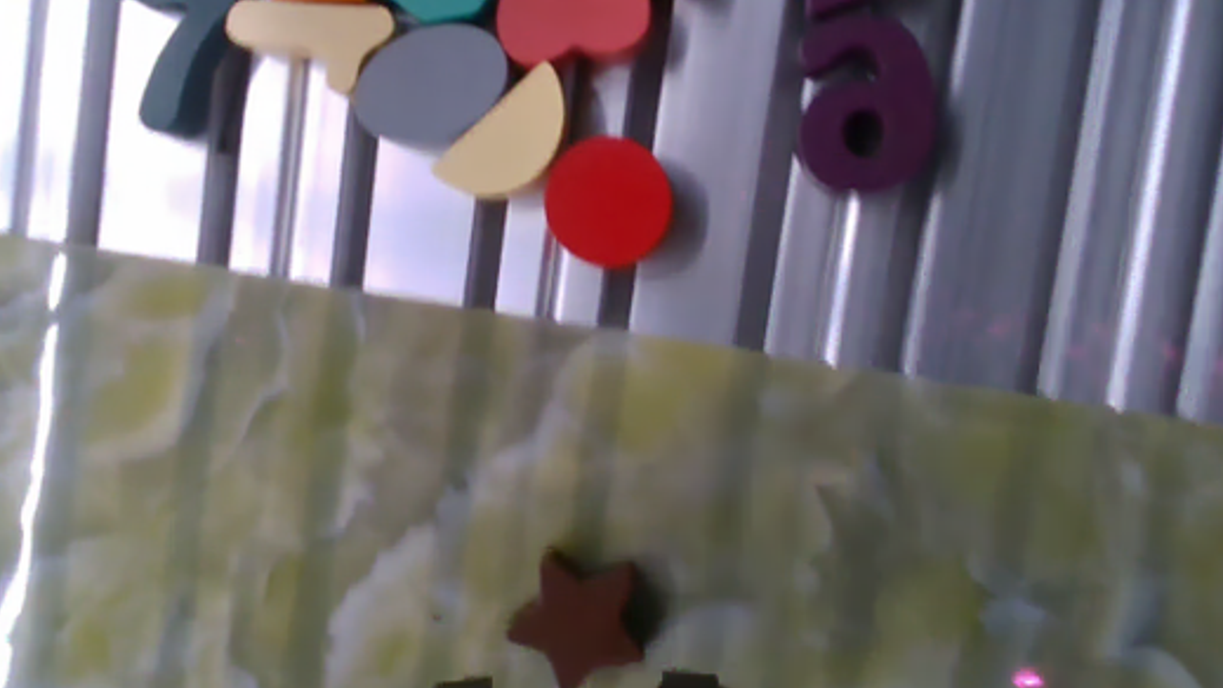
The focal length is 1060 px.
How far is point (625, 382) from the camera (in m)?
0.307
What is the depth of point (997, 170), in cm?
29.8
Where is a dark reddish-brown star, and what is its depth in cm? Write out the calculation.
Pixel: (569, 623)
Opposite edges: (509, 627), (622, 620)
Apparent size = √((622 − 509)² + (627 − 620)²) = 113 px
Physical size ≈ 3.2 cm
Depth = focal length × physical size ÷ apparent size = 1060 × 3.2 ÷ 113 = 30.0 cm
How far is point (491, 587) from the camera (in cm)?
31.4
